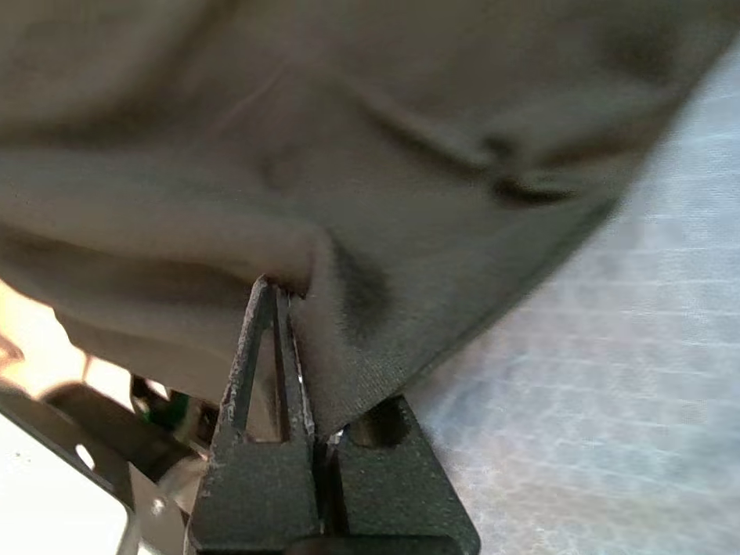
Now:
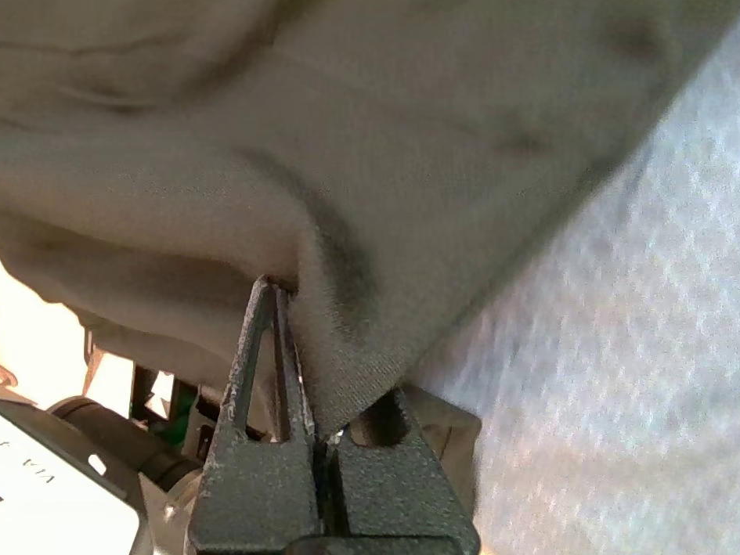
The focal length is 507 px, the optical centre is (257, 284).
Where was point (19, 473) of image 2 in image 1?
[6, 466]
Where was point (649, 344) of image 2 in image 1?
[661, 379]
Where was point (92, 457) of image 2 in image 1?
[79, 449]
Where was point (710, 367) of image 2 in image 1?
[732, 408]
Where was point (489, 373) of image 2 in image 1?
[477, 397]
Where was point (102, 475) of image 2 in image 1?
[91, 469]
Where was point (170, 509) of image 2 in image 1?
[158, 501]
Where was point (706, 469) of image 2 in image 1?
[721, 517]
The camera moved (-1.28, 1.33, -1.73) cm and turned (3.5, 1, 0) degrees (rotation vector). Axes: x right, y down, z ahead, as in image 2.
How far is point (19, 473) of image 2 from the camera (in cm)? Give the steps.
Same point in image 1: (6, 466)
Lens distortion: small
With the camera's turn undone = (6, 466) rotated by (-3.5, -1, 0) degrees = (-11, 504)
Shift in y = 504 − 473 = 31 px
Pixels from centre = 504 − 284 = 220 px
Depth = (focal length × move down − pixels from centre × move ahead) ÷ shift = (507 × 1.33 − 220 × (-1.73)) ÷ 31 = (674.31 − (-380.6)) ÷ 31 = 1054.91 ÷ 31 = 34.0 cm
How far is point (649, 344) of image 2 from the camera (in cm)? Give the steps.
Same point in image 1: (661, 379)
Lens distortion: small
With the camera's turn undone = (661, 379) rotated by (-3.5, -1, 0) degrees = (652, 410)
Shift in y = 410 − 344 = 66 px
Pixels from centre = 410 − 284 = 126 px
Depth = (focal length × move down − pixels from centre × move ahead) ÷ shift = (507 × 1.33 − 126 × (-1.73)) ÷ 66 = (674.31 − (-217.98)) ÷ 66 = 892.29 ÷ 66 = 13.5 cm
